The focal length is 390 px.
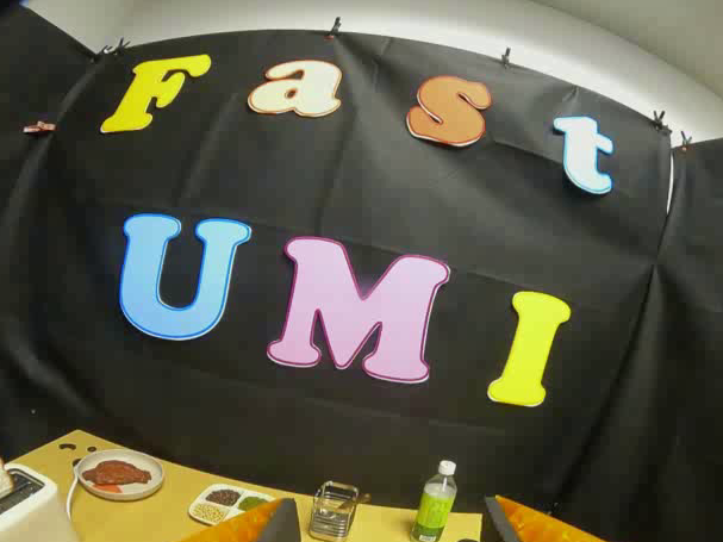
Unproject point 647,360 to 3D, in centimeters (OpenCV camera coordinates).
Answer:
(72.7, 22.5, 77.9)

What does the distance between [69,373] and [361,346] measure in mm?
797

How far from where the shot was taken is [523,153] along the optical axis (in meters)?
0.892

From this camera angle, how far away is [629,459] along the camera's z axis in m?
0.695

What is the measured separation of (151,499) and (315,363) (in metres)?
0.485

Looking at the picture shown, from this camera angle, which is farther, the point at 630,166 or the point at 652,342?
the point at 630,166

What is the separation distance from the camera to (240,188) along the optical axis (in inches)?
33.83

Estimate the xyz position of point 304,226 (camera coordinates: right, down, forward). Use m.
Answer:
(-0.125, -0.113, 0.846)

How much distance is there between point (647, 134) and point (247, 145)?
1.156 metres

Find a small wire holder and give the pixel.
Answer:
(335,511)

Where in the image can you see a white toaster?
(12, 540)

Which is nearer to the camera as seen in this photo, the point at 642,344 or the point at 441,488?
the point at 441,488

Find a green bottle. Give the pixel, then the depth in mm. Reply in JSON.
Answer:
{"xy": [434, 504], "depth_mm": 542}

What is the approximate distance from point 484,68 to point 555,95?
221mm

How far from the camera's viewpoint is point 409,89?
91.4cm

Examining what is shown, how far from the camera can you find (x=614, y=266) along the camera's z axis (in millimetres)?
855

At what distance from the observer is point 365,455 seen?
30.51 inches

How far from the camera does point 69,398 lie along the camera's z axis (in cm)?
79.1

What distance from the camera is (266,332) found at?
813mm

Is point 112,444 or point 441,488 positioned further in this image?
point 112,444
